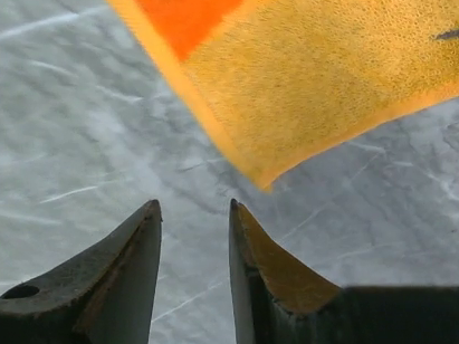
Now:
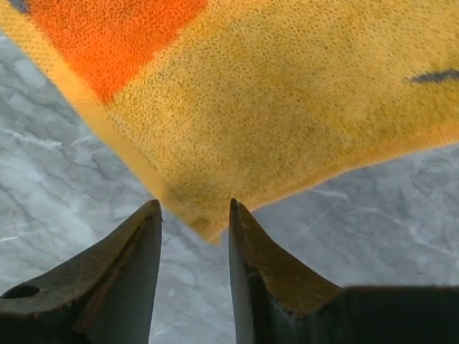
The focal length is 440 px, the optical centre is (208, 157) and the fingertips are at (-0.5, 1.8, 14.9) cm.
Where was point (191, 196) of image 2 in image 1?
[247, 146]
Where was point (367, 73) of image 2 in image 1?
[399, 31]
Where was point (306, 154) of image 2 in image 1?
[347, 107]
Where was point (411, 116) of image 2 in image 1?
[438, 69]
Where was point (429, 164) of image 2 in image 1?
[458, 120]
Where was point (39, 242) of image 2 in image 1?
[116, 192]
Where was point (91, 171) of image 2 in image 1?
[164, 124]
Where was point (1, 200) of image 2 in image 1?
[88, 151]
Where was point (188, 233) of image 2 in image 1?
[243, 185]
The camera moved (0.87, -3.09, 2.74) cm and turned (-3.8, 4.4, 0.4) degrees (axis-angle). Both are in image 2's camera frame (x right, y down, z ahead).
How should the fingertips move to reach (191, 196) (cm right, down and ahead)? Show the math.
In image 1: (247, 146)
Lens distortion: small
Without the rotation = (247, 146) rotated by (3.8, -4.4, -0.4) degrees = (213, 117)
Shift in y = 117 - 196 = -79 px
Pixels from centre = 117 - 157 = -40 px
Depth = (focal length * move down - pixels from centre * move ahead) / shift = (440 * (-3.09) - (-40) * 2.74) / (-79) = (-1359.6 - (-109.6)) / (-79) = -1250 / (-79) = 15.8 cm
Right of the camera = (x - centre x) * depth / focal length = (191 - 208) * 15.8 / 440 = -0.6 cm
Down from the camera = (y - centre y) * depth / focal length = (196 - 157) * 15.8 / 440 = 1.4 cm
From the fingertips = (right, down, depth) - fingertips = (-0.6, 1.4, 15.8) - (-0.5, 1.8, 14.9) = (-0.1, -0.4, 0.9) cm
Between the fingers? maybe
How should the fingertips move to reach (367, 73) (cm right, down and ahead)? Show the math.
In image 1: (399, 31)
Lens distortion: small
Without the rotation = (399, 31) rotated by (3.8, -4.4, -0.4) degrees = (363, 2)
Shift in y = 2 - 73 = -71 px
Pixels from centre = 2 - 157 = -155 px
Depth = (focal length * move down - pixels from centre * move ahead) / shift = (440 * (-3.09) - (-155) * 2.74) / (-71) = (-1359.6 - (-424.7)) / (-71) = -934.9 / (-71) = 13.2 cm
Right of the camera = (x - centre x) * depth / focal length = (367 - 208) * 13.2 / 440 = 4.8 cm
Down from the camera = (y - centre y) * depth / focal length = (73 - 157) * 13.2 / 440 = -2.5 cm
From the fingertips = (right, down, depth) - fingertips = (4.8, -2.5, 13.2) - (-0.5, 1.8, 14.9) = (5.3, -4.3, -1.7) cm
Between the fingers? no
